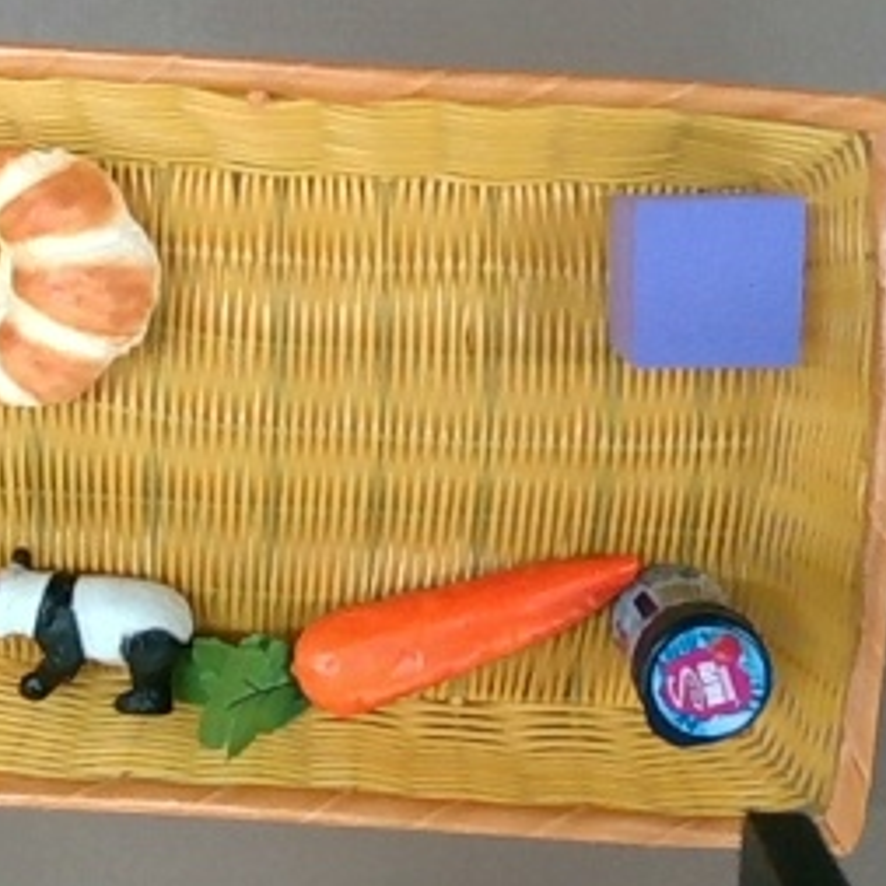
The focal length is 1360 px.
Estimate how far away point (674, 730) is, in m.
0.483
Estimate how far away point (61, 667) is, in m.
0.538
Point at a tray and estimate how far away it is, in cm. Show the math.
Position in the image: (379, 397)
Edge pixels: (320, 818), (360, 66)
Apparent size = √((360 - 320)² + (818 - 66)²) = 753 px
Physical size ≈ 27.8 cm
Distance from the camera = focal length × physical size / apparent size = 1360 × 27.8 / 753 = 50.2 cm
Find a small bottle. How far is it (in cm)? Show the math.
Position in the image: (698, 653)
Edge pixels: (634, 674), (752, 628)
Apparent size = √((752 - 634)² + (674 - 628)²) = 127 px
Physical size ≈ 4.4 cm
Distance from the camera = focal length × physical size / apparent size = 1360 × 4.4 / 127 = 47.1 cm
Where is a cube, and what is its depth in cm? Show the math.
Position in the image: (705, 267)
Edge pixels: (611, 280), (803, 280)
Apparent size = 803 - 611 = 192 px
Physical size ≈ 6.8 cm
Distance from the camera = focal length × physical size / apparent size = 1360 × 6.8 / 192 = 48.2 cm
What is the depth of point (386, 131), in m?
0.505
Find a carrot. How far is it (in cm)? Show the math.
Position in the image: (393, 646)
Edge pixels: (300, 680), (624, 557)
Apparent size = √((624 - 300)² + (680 - 557)²) = 347 px
Physical size ≈ 13.7 cm
Distance from the camera = focal length × physical size / apparent size = 1360 × 13.7 / 347 = 53.7 cm
